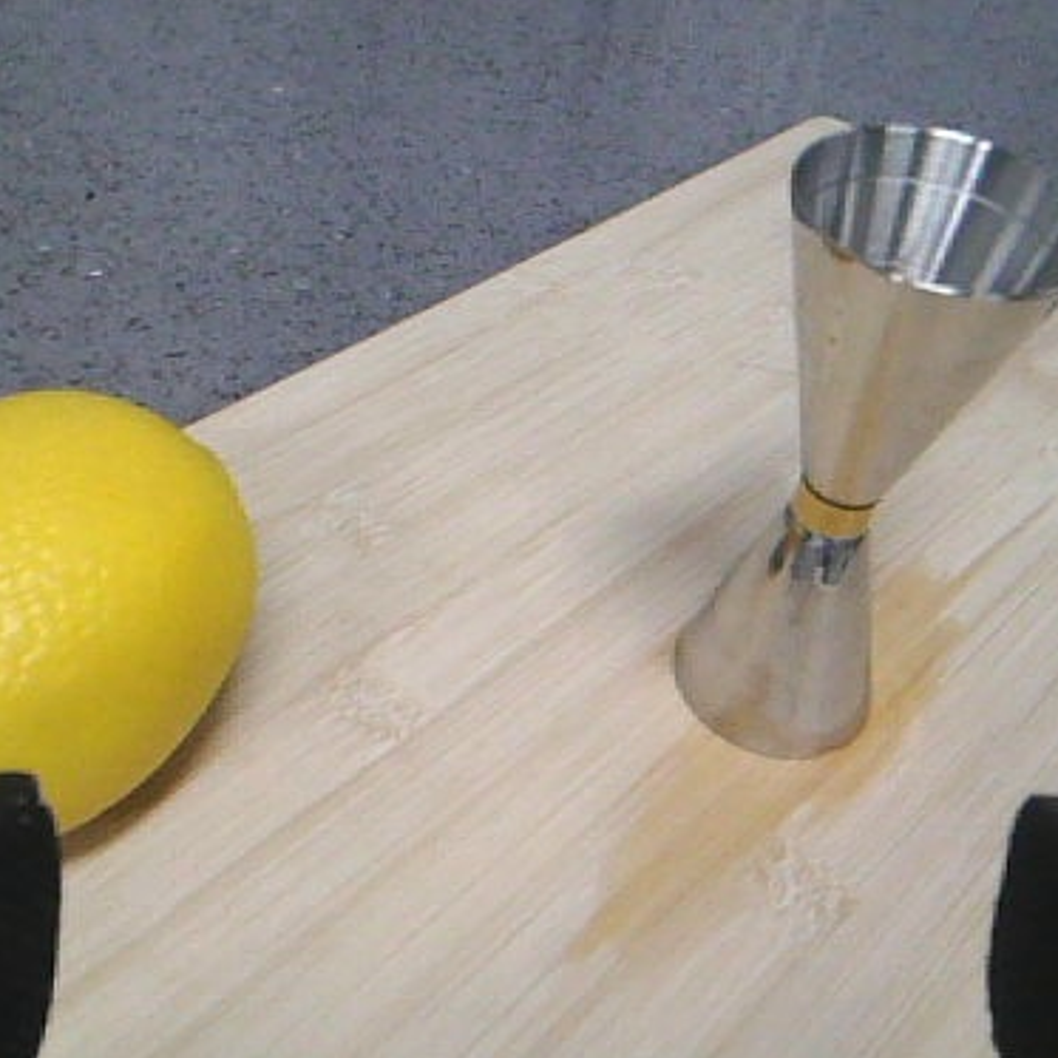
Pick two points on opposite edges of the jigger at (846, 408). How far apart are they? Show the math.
True size ≈ 12.1 cm
Opposite edges: (695, 710), (982, 140)
Size in the image = √((982 − 695)² + (710 − 140)²) = 638 px
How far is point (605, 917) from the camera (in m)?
0.244
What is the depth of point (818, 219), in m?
0.214
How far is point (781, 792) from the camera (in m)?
0.268
